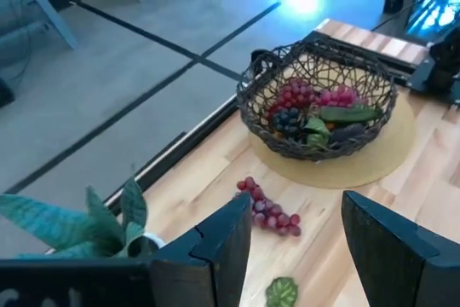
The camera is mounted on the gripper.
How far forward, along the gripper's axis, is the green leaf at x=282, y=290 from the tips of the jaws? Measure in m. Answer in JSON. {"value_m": 0.224}
